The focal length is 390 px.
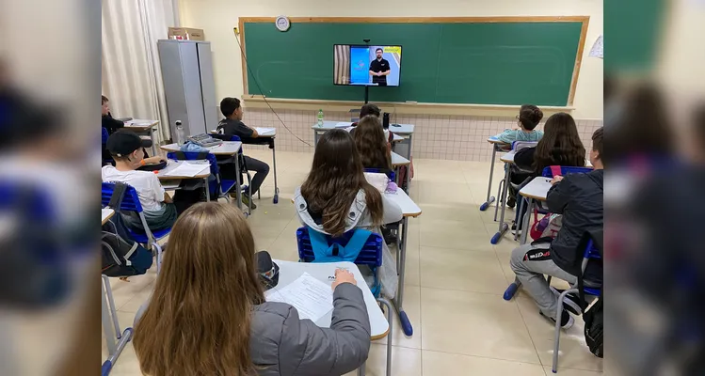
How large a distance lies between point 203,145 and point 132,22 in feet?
8.91

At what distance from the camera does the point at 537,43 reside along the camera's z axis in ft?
17.2

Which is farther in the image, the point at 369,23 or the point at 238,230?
the point at 369,23

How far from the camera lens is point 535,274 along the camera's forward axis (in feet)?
7.37

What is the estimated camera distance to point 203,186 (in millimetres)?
2971

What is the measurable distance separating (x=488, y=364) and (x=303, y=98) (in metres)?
4.81

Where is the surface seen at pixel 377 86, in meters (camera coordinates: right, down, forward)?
(0.36, -1.46, 5.59)

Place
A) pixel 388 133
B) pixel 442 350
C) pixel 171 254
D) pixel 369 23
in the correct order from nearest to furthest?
pixel 171 254
pixel 442 350
pixel 388 133
pixel 369 23

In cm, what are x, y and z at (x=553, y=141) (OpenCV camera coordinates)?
(142, -33, 277)

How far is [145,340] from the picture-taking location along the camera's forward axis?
959 millimetres

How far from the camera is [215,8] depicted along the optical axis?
228 inches

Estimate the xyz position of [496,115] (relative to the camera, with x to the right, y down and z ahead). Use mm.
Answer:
(2066, -1047, 5621)

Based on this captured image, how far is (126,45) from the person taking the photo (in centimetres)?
491

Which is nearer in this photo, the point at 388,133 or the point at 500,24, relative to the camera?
the point at 388,133

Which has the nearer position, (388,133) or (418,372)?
(418,372)

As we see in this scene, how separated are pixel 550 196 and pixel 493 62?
3.92 metres

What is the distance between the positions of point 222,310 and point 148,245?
65.5 inches

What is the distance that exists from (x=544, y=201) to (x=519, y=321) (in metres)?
0.75

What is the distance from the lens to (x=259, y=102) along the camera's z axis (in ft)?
20.0

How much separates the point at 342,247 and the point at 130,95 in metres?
4.62

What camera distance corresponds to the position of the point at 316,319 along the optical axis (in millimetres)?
1210

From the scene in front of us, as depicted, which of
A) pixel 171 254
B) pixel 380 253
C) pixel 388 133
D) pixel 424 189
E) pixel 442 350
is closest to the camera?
pixel 171 254

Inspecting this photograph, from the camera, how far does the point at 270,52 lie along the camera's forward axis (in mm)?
5816
